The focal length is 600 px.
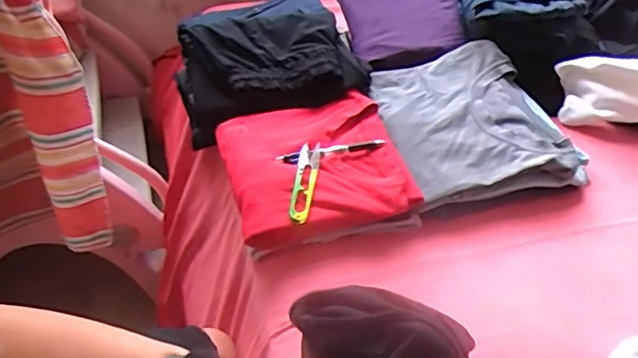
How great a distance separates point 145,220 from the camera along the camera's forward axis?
1087 mm

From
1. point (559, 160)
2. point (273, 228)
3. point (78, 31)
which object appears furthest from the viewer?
point (78, 31)

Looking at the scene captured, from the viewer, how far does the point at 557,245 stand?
2.487 feet

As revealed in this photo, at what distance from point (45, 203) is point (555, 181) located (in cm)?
75.8

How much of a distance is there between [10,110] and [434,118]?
580 mm

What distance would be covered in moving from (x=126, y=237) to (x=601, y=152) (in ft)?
2.67

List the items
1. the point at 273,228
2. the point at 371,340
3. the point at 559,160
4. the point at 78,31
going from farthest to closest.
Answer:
1. the point at 78,31
2. the point at 559,160
3. the point at 273,228
4. the point at 371,340

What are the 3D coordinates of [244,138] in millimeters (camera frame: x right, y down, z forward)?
(-99, -54, 797)

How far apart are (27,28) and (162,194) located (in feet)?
1.24

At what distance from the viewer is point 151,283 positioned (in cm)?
119.2

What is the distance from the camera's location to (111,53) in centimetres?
128.0

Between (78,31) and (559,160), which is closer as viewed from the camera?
(559,160)

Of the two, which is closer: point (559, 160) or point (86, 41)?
point (559, 160)

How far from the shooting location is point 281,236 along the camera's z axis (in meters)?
0.72

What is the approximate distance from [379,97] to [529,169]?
23.2 cm

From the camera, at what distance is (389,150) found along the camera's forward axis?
78.8 centimetres

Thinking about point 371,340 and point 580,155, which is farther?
point 580,155

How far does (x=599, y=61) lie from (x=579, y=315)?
41.6cm

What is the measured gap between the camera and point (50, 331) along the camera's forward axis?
0.41 metres

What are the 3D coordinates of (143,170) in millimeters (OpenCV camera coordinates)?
(-297, -14, 1003)

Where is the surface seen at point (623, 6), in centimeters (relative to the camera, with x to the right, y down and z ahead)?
(52.2, -29.6, 103.9)

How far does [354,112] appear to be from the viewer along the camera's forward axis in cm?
83.5

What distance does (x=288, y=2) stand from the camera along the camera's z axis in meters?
1.07
